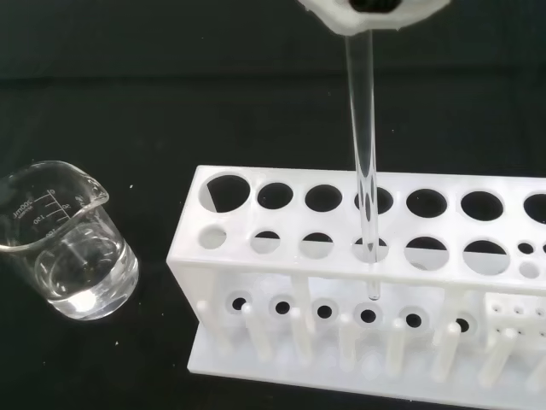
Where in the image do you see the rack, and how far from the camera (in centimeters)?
(282, 256), 28.0 centimeters

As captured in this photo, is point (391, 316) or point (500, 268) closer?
point (500, 268)

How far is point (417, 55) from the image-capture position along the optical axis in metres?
0.504

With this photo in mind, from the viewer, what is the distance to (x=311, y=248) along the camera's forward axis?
11.70 inches

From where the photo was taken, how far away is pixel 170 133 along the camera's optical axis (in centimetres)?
48.1

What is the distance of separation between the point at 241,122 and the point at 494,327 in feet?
0.894

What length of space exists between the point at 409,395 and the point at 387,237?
0.335 feet

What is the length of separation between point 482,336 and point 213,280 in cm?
17.5

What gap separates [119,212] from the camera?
43.2 cm

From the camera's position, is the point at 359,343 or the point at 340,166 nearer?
the point at 359,343

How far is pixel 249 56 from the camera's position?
534mm

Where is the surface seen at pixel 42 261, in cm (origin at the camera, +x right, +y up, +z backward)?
(-14.6, -3.5, -33.0)

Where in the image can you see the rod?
(362, 155)

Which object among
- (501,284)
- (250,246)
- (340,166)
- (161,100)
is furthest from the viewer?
(161,100)

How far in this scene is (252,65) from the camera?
0.525m

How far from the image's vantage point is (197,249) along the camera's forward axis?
29.0cm

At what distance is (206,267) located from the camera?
287 mm

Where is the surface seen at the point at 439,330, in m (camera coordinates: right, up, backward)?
(0.094, -0.071, -0.301)

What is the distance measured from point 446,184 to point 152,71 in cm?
35.3
